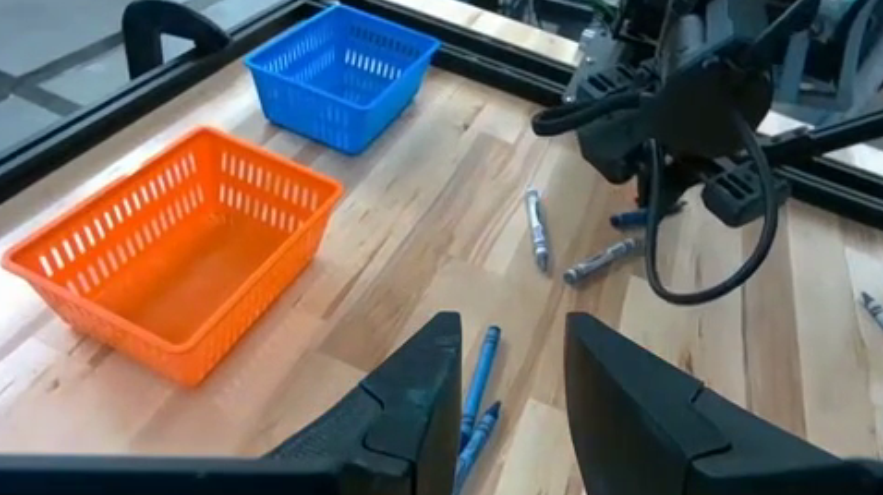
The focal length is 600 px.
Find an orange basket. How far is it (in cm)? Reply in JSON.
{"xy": [161, 265], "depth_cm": 37.9}
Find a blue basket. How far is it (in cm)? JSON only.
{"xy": [338, 71], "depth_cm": 59.6}
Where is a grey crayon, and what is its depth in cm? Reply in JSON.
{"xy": [621, 250], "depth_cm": 47.3}
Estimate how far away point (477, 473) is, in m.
0.32
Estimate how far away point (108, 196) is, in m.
0.34
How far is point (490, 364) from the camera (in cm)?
37.1
